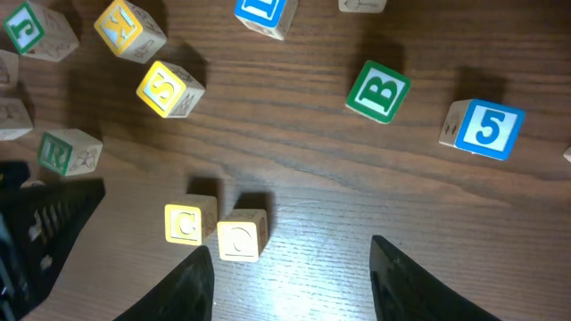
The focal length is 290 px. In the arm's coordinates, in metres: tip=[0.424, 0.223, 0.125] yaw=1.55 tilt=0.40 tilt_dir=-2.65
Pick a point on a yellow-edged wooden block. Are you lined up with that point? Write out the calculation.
Yellow-edged wooden block: at (243, 230)
Going straight down, the gripper lands at: (317, 190)
Error right in the picture ~ -0.050 m
Error up in the picture ~ -0.026 m
Picture right, in the arm's axes = (cos(yaw), sin(yaw)) = (cos(1.55), sin(1.55)) = (0.021, 1.000)
Picture up, in the arm's axes = (-sin(yaw), cos(yaw)) = (-1.000, 0.021)
Move = error right * picture right + error up * picture up = -0.050 * (0.021, 1.000) + (-0.026) * (-1.000, 0.021) = (0.025, -0.051) m
Target = tip + move = (0.424, 0.223) + (0.025, -0.051) = (0.449, 0.172) m
Length of the move = sqrt(0.025**2 + (-0.051)**2) = 0.057 m
Lined up (within 0.02 m)? 0.057 >= 0.02, so no
